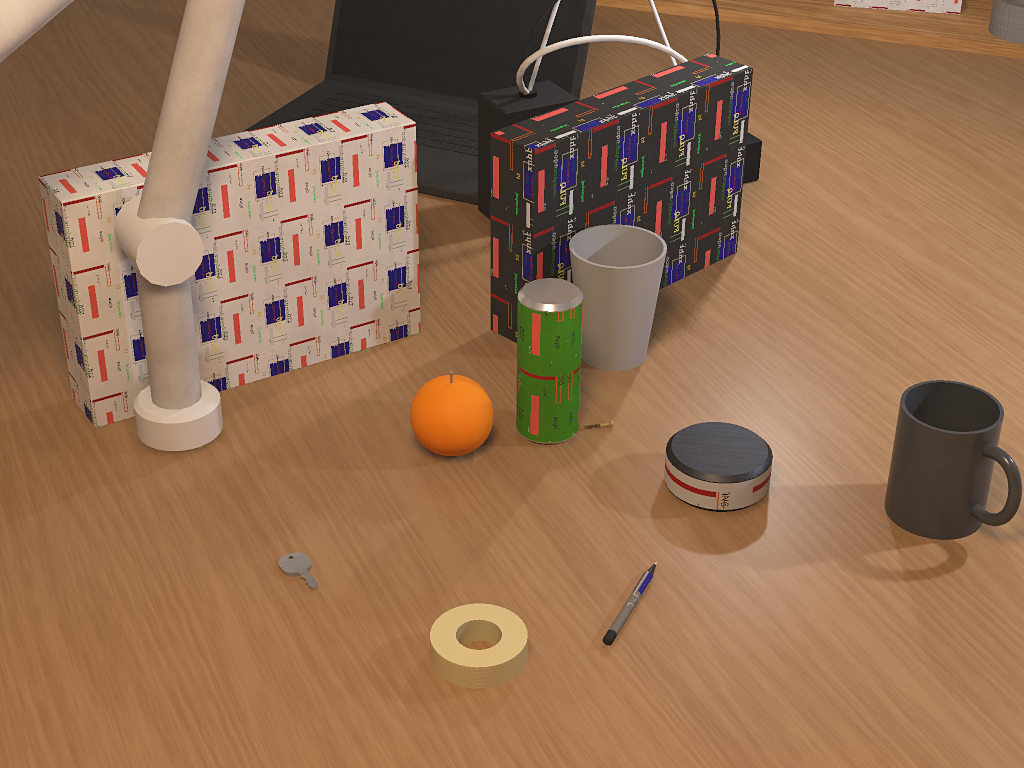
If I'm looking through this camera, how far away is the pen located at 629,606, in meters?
1.18 metres.
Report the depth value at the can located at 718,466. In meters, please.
1.28 metres.
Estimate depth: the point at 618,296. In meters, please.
1.42 metres.
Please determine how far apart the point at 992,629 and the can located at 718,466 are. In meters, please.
0.24 metres.
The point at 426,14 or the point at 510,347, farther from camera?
The point at 426,14.
